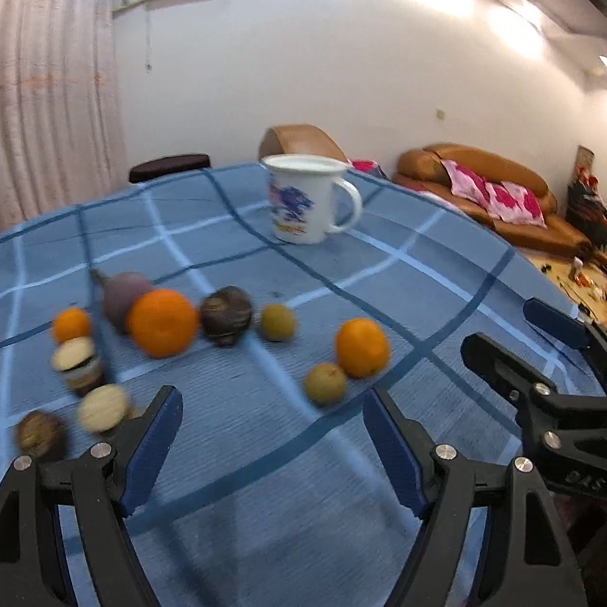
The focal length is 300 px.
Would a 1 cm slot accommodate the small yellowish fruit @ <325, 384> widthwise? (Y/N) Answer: N
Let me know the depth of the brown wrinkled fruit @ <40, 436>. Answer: 12.4 cm
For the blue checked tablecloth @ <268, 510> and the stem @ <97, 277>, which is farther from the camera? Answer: the stem
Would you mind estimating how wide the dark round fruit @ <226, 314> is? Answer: 4.1 cm
